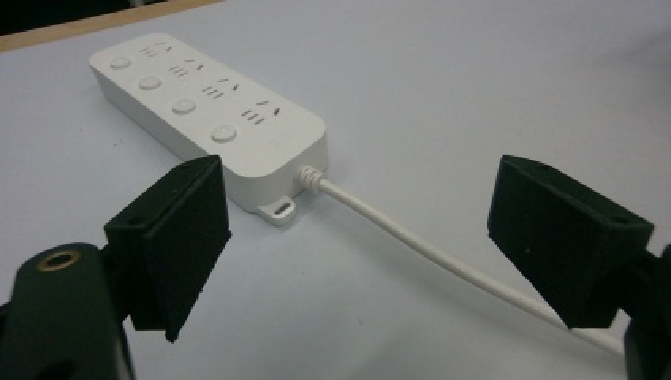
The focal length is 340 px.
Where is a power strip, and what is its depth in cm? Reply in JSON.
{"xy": [206, 111], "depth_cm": 22.4}
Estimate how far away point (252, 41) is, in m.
0.35
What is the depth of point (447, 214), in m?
0.21
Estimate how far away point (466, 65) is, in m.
0.32
